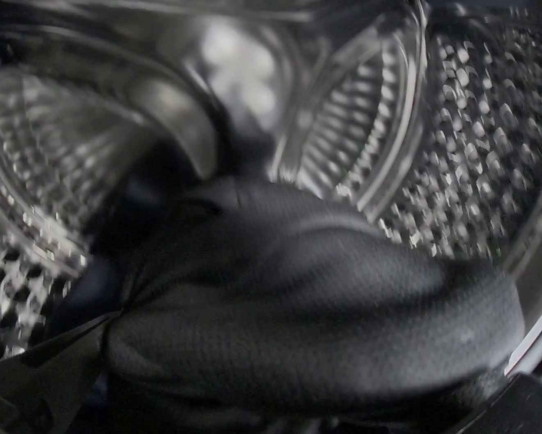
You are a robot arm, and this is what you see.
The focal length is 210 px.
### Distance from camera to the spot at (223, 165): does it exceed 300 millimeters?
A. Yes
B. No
B. No

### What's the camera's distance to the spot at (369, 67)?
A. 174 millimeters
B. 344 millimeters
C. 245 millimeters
A. 174 millimeters

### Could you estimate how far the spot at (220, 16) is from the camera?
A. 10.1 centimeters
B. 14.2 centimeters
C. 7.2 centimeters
A. 10.1 centimeters

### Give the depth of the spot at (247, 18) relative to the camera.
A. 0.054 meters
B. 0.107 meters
B. 0.107 meters

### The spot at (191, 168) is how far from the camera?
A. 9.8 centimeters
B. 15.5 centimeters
B. 15.5 centimeters

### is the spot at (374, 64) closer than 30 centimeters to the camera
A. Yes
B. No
A. Yes

